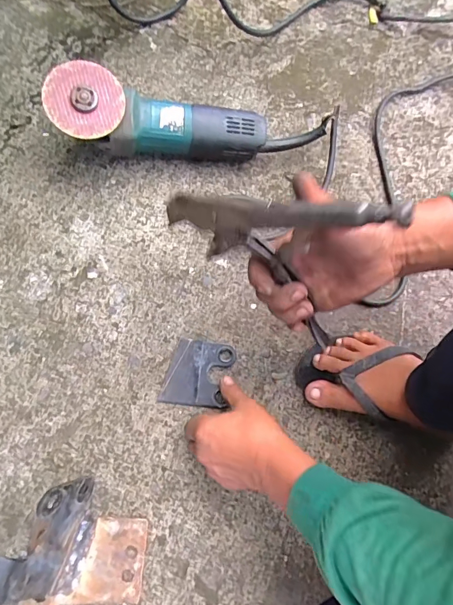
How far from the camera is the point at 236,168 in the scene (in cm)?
59.5

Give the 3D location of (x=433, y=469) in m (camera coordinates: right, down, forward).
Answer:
(0.281, 0.226, 0.556)

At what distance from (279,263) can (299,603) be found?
0.426m

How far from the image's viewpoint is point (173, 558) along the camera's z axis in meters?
0.484

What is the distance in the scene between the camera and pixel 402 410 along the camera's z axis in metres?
0.500

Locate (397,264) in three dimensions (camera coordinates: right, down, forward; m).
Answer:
(0.153, -0.034, 0.366)

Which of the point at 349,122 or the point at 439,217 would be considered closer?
the point at 439,217

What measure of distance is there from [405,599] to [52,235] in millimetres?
522

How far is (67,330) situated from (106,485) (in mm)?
195

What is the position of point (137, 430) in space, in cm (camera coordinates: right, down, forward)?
(-11.0, 15.8, 50.6)

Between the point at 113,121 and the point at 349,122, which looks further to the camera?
the point at 349,122

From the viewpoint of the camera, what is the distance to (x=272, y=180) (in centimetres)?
60.0

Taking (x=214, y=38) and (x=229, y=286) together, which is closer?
(x=229, y=286)

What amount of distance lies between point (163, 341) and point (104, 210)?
19.6 cm

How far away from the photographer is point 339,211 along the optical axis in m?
0.283

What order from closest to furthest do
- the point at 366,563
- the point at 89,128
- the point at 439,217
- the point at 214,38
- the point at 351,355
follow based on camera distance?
the point at 366,563
the point at 439,217
the point at 89,128
the point at 351,355
the point at 214,38

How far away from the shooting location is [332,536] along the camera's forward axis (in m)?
0.327

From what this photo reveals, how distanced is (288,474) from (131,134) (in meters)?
0.427

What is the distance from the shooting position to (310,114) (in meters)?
0.632

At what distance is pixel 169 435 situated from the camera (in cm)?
51.0

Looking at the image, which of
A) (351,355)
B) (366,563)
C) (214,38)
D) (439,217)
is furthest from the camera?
(214,38)

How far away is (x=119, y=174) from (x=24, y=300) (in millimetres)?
210

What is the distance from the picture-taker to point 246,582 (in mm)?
492
